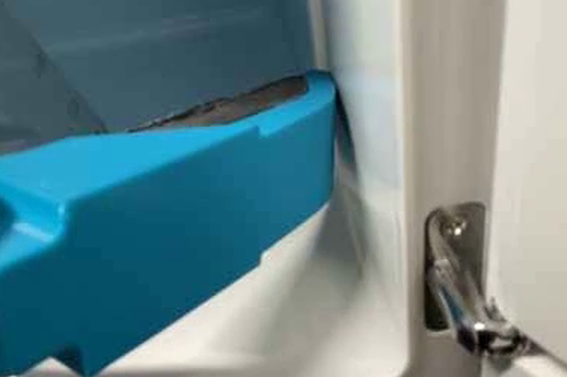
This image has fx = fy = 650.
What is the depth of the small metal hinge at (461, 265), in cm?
11.9
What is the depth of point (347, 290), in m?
0.163
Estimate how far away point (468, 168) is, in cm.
11.6
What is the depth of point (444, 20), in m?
0.102
